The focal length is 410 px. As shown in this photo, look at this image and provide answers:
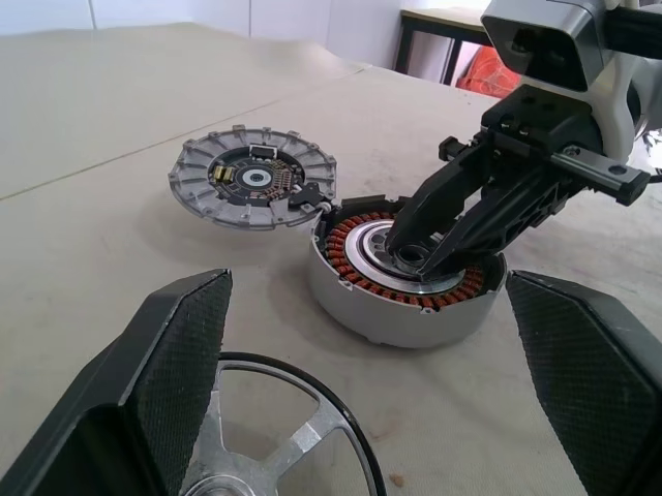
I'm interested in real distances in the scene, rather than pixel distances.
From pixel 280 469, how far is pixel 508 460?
0.243 feet

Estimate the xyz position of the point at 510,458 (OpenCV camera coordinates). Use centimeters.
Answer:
(5.8, 6.8, 13.0)

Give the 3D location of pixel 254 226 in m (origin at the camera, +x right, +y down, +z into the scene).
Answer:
(-0.034, -0.010, 0.181)

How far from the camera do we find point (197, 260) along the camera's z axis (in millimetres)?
196

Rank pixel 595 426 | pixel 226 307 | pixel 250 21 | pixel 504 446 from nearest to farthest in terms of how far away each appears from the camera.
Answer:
pixel 595 426 → pixel 226 307 → pixel 504 446 → pixel 250 21

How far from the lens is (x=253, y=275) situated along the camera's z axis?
0.192m

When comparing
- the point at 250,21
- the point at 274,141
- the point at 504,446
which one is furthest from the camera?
the point at 250,21

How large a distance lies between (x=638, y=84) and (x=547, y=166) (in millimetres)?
57

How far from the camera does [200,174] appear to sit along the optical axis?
205 mm

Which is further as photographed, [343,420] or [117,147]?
[117,147]

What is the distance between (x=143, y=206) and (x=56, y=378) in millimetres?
116

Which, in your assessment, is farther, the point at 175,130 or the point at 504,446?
the point at 175,130

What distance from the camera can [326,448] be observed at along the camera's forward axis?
0.127 m

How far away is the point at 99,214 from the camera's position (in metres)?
0.216

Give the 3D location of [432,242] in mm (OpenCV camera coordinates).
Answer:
(47, -3, 189)

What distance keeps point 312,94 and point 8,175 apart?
29.7 cm

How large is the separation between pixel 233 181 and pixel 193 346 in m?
0.147

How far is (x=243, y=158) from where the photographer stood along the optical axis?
0.228m

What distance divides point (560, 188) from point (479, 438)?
11.3 cm

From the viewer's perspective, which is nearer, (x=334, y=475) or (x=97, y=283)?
(x=334, y=475)

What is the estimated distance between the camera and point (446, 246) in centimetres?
16.5

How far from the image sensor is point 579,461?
7.3cm

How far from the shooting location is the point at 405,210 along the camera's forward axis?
0.184m
